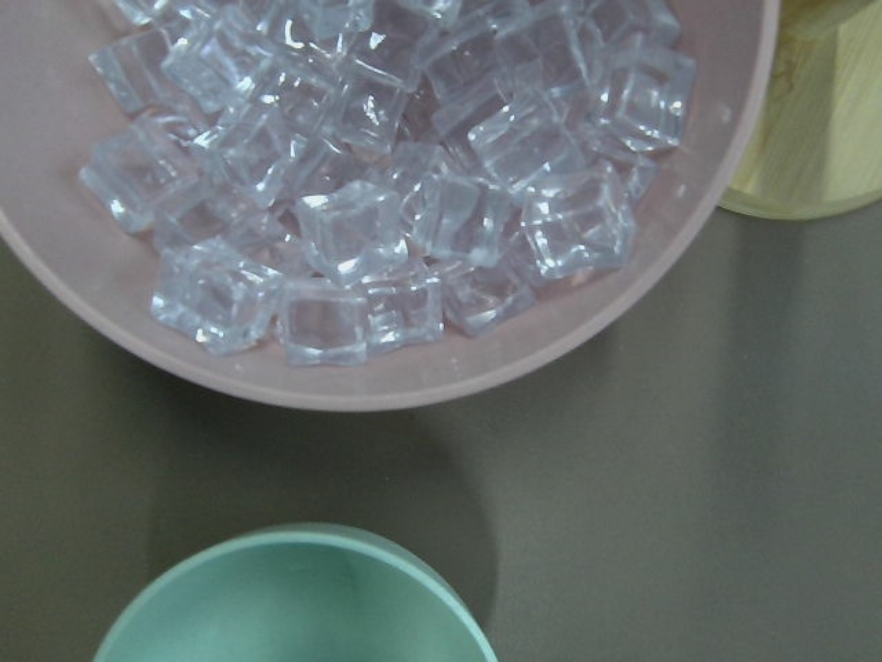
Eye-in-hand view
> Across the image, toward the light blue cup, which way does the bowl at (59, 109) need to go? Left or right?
right
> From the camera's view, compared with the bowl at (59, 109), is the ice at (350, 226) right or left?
right
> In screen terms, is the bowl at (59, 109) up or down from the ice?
up
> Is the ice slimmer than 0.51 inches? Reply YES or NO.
NO
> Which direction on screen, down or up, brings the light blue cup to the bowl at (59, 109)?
up
